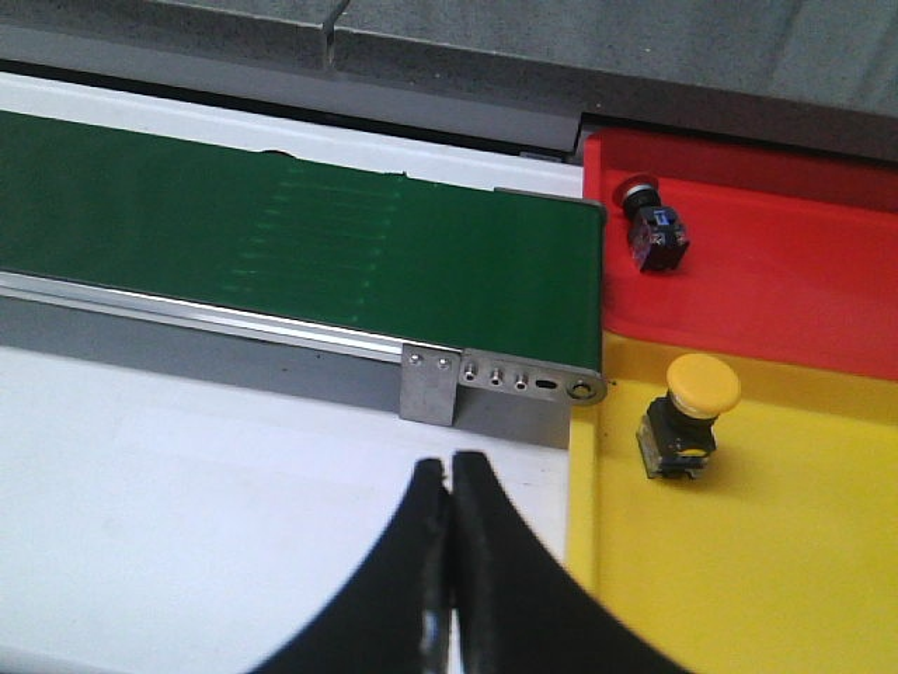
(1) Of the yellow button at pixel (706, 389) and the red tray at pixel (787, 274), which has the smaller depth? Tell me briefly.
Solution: The yellow button, I think.
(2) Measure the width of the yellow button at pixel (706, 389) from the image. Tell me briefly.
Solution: It's about 0.036 meters across.
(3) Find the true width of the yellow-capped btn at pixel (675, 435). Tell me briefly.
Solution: I'd estimate 0.039 meters.
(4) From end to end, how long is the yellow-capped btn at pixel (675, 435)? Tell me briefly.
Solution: Around 0.076 meters, longest side.
